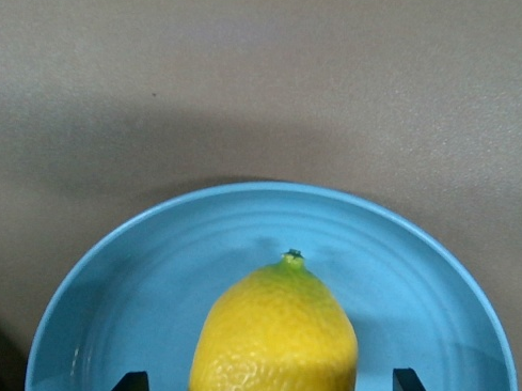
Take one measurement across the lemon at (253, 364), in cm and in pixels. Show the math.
Real size ≈ 5.4 cm
Opposite edges: (192, 364), (357, 364)
Apparent size = 357 - 192 = 165 px
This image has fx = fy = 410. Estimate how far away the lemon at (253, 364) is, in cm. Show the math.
Distance = focal length × real size / apparent size = 410 × 5.4 / 165 = 13.4 cm
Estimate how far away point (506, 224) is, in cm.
17.5
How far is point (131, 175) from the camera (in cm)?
17.2
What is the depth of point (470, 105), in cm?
16.5
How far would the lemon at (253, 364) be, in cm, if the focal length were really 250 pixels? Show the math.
Distance = focal length × real size / apparent size = 250 × 5.4 / 165 = 8.2 cm
